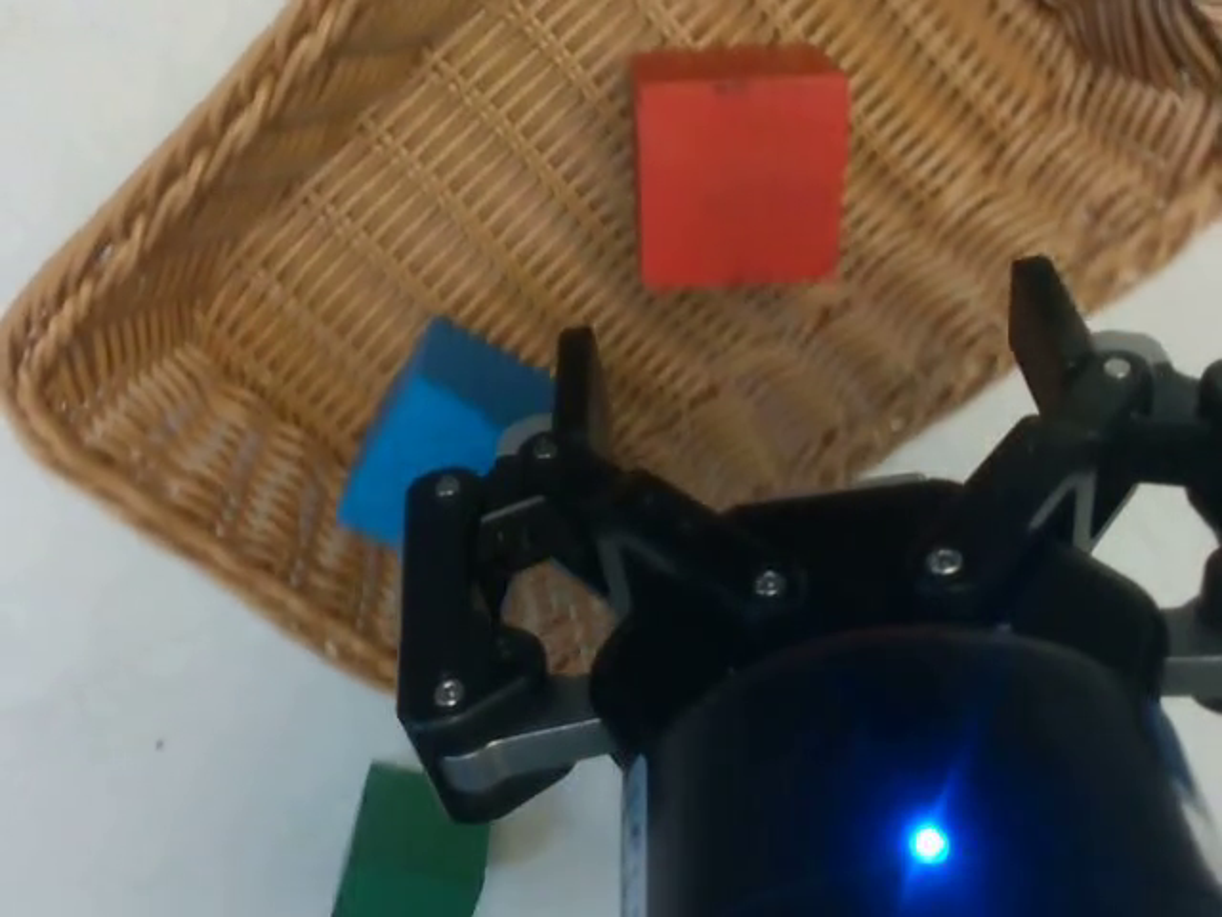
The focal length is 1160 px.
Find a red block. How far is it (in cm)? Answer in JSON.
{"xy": [739, 167], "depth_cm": 27.0}
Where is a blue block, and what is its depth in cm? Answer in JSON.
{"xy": [422, 455], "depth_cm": 30.7}
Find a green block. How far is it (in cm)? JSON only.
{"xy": [407, 847], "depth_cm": 41.7}
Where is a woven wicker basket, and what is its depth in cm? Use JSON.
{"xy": [230, 365], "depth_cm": 35.2}
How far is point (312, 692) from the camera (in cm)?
43.0
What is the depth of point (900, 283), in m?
0.333
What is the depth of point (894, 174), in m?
0.331
